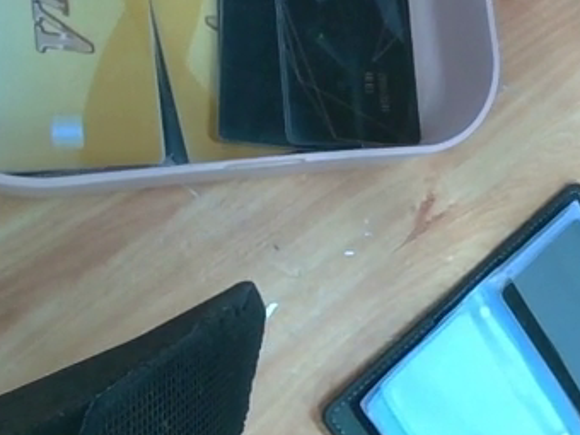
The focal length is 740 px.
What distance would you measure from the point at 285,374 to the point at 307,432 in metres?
0.023

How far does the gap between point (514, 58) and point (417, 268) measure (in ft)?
0.353

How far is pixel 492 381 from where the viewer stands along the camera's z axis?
296mm

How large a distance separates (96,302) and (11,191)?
0.156ft

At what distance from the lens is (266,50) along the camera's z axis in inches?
10.54

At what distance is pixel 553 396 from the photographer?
0.305 meters

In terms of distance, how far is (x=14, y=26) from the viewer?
242 mm

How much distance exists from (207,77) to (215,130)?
0.060 ft

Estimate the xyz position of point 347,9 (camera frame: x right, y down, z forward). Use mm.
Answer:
(22, -78, 278)

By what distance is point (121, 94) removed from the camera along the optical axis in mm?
251

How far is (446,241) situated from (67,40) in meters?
0.156

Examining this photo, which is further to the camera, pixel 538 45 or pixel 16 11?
pixel 538 45

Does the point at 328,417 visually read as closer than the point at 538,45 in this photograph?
Yes

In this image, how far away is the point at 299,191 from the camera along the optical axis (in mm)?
284

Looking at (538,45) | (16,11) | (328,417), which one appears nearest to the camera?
(16,11)

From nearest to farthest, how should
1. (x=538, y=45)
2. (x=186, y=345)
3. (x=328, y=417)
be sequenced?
(x=186, y=345)
(x=328, y=417)
(x=538, y=45)

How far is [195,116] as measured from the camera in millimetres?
262

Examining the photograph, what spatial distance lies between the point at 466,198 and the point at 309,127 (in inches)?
3.19

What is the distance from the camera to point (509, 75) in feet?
1.048

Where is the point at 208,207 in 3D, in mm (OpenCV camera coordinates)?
(-26, -4, 273)

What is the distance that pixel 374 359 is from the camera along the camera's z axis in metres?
0.289

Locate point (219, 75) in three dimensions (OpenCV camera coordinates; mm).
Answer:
(-22, -48, 262)

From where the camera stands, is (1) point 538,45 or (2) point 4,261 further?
(1) point 538,45
